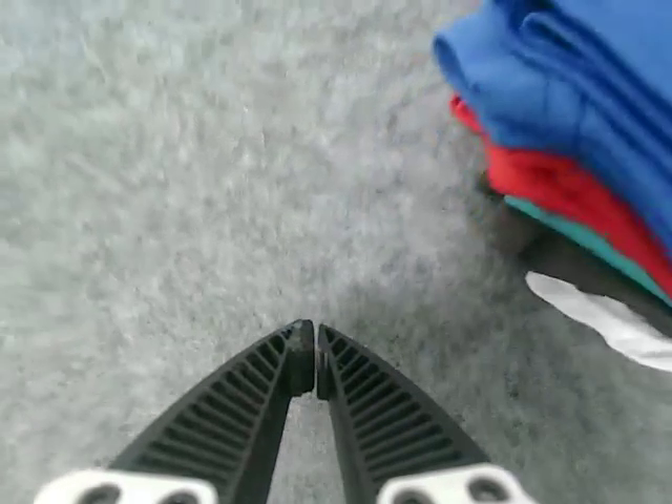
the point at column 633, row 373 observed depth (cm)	15
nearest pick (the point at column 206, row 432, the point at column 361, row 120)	point at column 206, row 432
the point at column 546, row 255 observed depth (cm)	16
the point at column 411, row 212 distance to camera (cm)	17
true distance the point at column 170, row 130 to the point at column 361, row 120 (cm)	7
